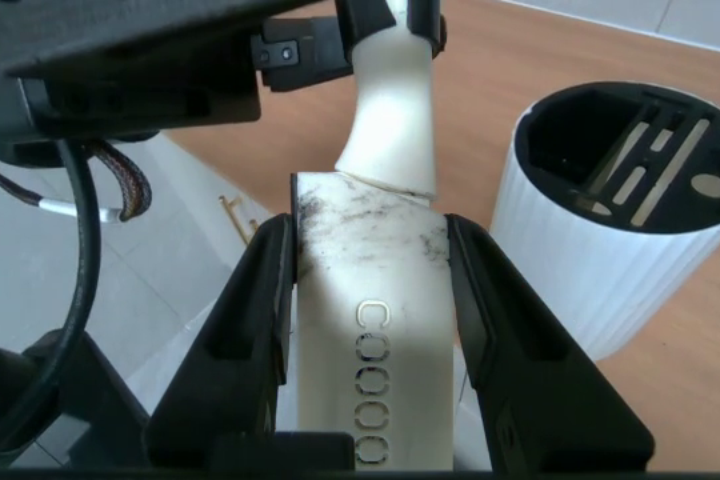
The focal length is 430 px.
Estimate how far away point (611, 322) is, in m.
0.34
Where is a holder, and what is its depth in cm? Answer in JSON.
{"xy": [635, 228], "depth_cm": 26.2}
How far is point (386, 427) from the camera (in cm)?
12.7
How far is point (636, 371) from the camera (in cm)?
39.4
